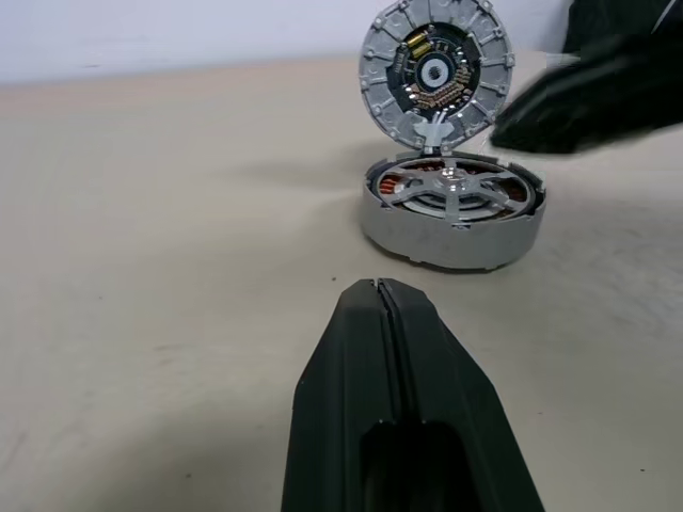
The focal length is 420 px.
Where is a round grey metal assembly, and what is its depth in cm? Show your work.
Pixel: (461, 210)
Opposite edges: (363, 195), (538, 224)
Apparent size = √((538 − 363)² + (224 − 195)²) = 177 px
Actual size ≈ 8.9 cm
Distance = focal length × actual size / apparent size = 420 × 8.9 / 177 = 21.1 cm
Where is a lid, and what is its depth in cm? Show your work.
Pixel: (438, 61)
Opposite edges: (360, 76), (510, 76)
Apparent size = 510 − 360 = 150 px
Actual size ≈ 8.6 cm
Distance = focal length × actual size / apparent size = 420 × 8.6 / 150 = 24.1 cm
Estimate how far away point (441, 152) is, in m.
0.26
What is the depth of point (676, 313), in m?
0.19
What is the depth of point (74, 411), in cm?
14.2
